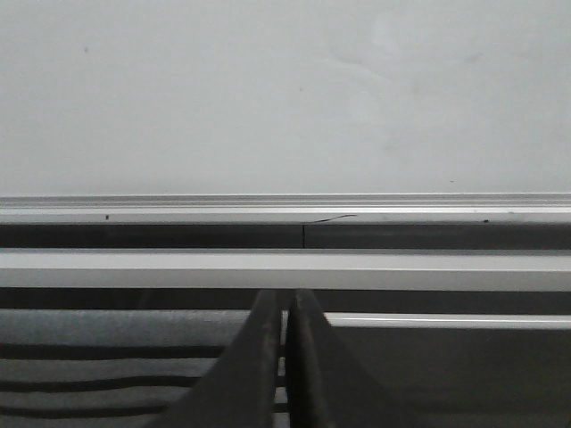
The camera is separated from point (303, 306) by 0.099 m.
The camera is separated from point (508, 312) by 0.314 m.
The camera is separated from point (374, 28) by 0.198 m.
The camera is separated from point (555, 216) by 0.250 m.
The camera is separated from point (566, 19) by 0.191 m.
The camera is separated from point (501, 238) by 0.269 m.
